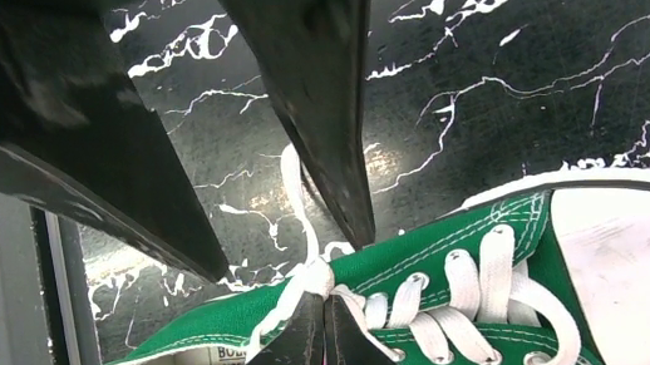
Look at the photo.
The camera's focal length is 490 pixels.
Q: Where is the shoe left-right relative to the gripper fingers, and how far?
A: Right 3.3 inches
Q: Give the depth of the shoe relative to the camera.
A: 6.7 inches
